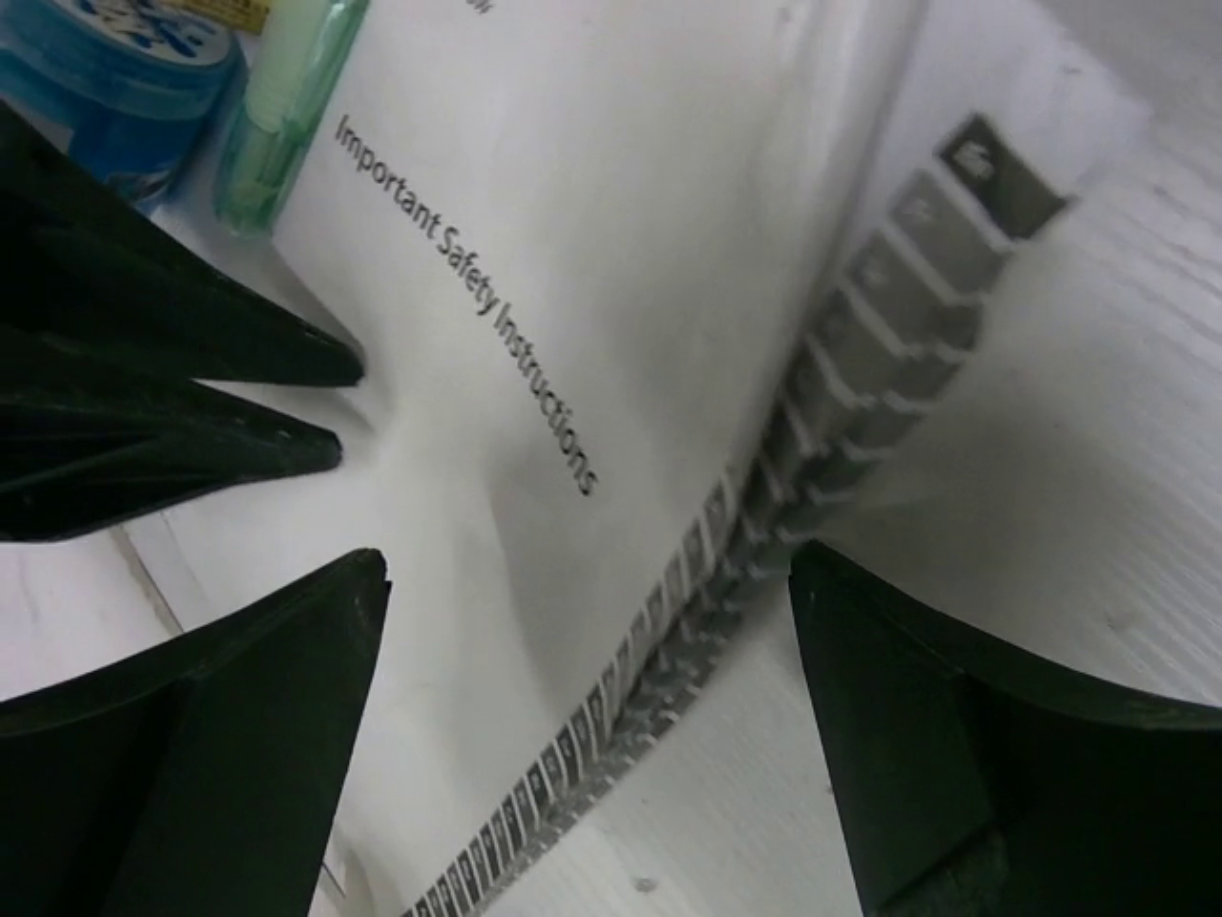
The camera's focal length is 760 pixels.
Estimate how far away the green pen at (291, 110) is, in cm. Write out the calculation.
True span ≈ 2.2 cm
Endpoints: (245, 92), (317, 121)
Span in the image = √((317 - 245)² + (121 - 92)²) = 78 px
Depth = focal length · true span / span in the image = 760 · 2.2 / 78 = 21.4 cm
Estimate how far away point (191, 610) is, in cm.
28.3
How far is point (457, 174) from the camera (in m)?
0.186
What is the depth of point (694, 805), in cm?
17.1
